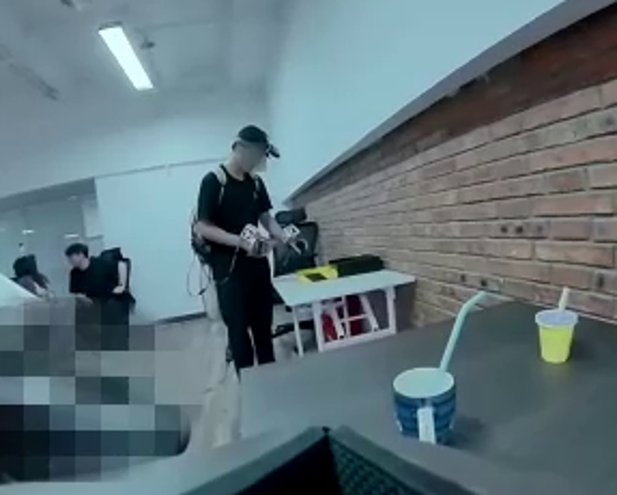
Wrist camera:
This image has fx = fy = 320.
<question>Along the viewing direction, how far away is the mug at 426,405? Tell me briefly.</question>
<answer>About 0.33 metres from the camera.</answer>
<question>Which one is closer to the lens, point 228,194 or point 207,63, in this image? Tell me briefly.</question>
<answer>Point 228,194 is closest.</answer>
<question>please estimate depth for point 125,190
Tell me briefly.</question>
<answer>Its depth is about 4.15 metres.</answer>
